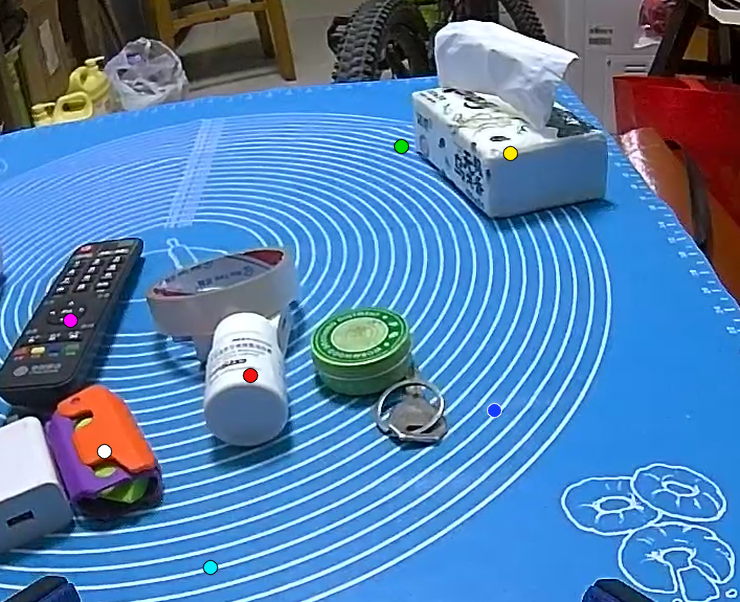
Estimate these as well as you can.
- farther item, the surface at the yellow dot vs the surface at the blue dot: surface at the yellow dot
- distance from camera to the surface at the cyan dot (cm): 29.5
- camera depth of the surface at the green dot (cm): 63.5
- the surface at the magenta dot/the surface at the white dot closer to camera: surface at the white dot
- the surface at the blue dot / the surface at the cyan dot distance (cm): 14.9
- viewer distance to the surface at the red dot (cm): 34.0
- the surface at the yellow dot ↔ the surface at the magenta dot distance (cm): 28.6
